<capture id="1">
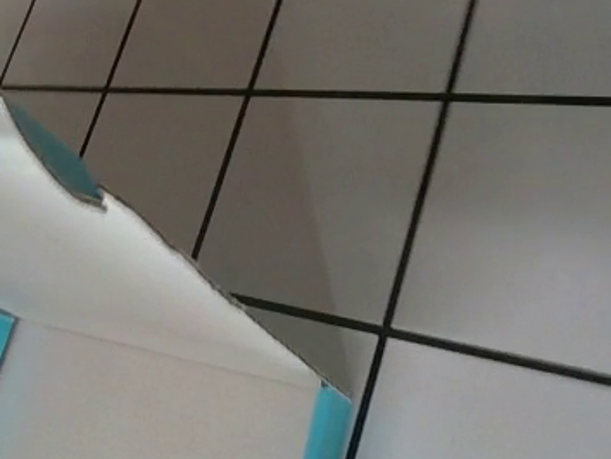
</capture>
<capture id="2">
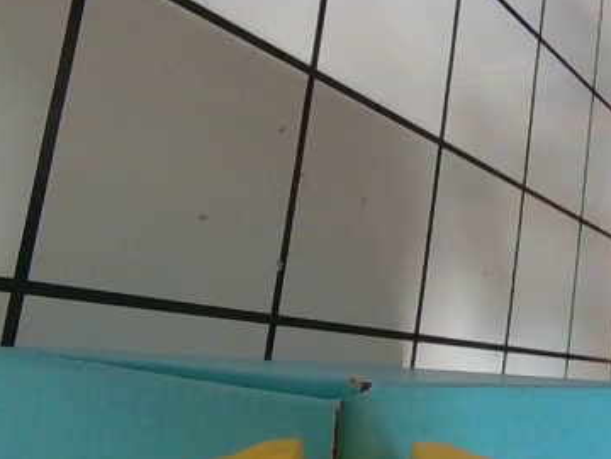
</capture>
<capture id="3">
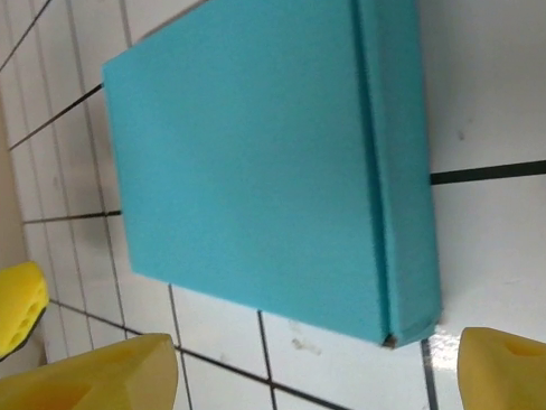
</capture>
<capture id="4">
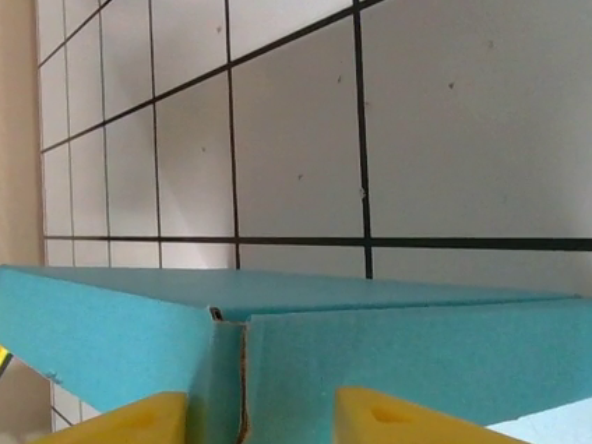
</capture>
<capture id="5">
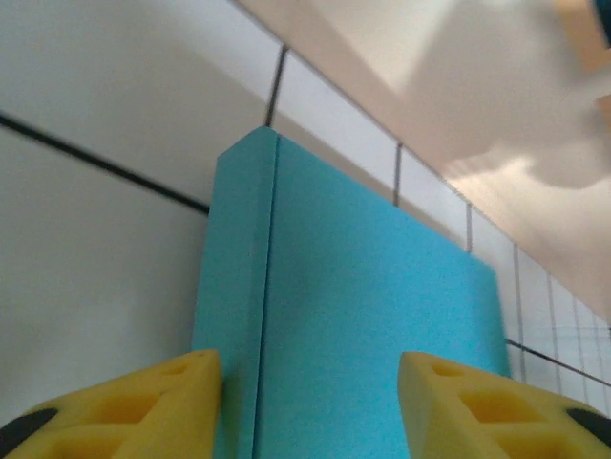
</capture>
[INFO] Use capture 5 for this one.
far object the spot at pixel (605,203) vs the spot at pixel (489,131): The spot at pixel (605,203)
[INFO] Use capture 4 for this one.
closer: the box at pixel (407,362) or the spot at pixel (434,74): The box at pixel (407,362)
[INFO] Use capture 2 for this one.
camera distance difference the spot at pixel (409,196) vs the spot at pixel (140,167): 0.11 m
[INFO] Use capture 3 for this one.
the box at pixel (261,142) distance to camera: 0.17 m
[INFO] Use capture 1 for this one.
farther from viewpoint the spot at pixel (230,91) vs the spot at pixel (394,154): The spot at pixel (230,91)
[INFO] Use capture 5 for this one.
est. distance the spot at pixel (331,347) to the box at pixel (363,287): 0.03 m
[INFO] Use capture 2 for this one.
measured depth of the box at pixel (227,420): 0.10 m
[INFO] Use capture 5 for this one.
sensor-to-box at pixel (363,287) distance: 0.13 m
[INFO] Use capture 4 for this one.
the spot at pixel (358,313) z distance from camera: 0.11 m
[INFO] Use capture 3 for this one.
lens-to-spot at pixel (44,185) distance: 0.52 m
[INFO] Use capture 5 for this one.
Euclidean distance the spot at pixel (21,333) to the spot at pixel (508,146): 0.26 m
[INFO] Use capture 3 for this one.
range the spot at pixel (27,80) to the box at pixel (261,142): 0.45 m
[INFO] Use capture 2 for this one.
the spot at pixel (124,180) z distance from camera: 0.21 m
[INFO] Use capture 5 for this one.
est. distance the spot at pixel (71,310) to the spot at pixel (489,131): 0.23 m
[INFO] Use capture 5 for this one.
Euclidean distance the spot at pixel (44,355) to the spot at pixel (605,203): 0.35 m
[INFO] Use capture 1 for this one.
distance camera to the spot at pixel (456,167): 0.27 m
